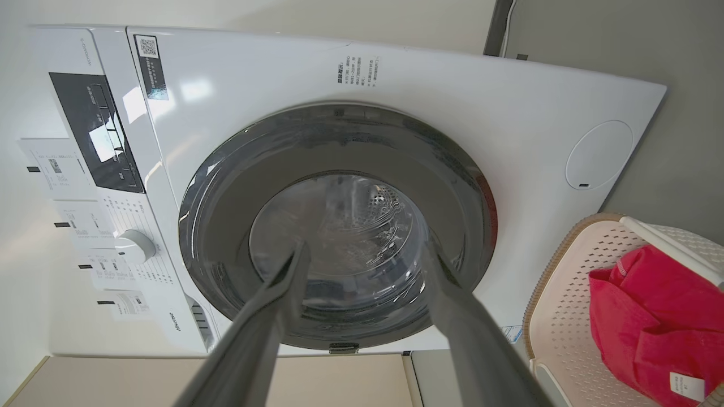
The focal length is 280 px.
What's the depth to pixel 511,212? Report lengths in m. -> 0.374 m
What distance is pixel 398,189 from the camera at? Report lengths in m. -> 0.327 m
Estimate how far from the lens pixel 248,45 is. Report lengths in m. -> 0.268 m
